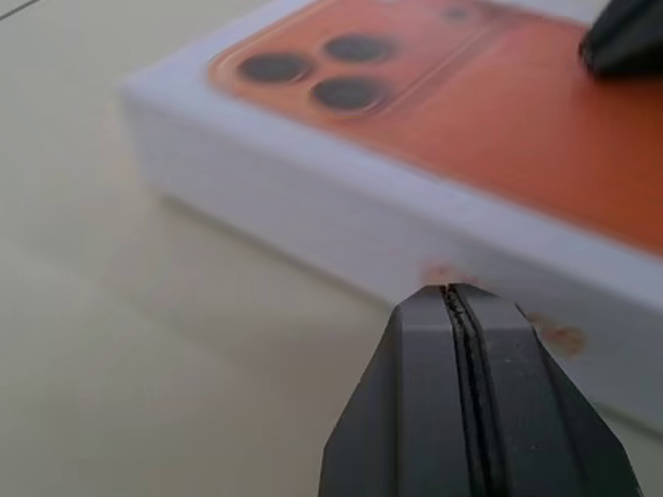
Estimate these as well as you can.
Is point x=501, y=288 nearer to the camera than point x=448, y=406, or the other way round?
Point x=448, y=406
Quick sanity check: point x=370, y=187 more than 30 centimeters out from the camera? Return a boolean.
False
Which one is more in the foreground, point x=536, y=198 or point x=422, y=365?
Point x=422, y=365
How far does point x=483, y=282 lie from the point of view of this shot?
9.7 centimeters
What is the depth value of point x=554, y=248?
9.0 centimeters
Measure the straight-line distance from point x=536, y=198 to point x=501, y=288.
1.6 centimeters
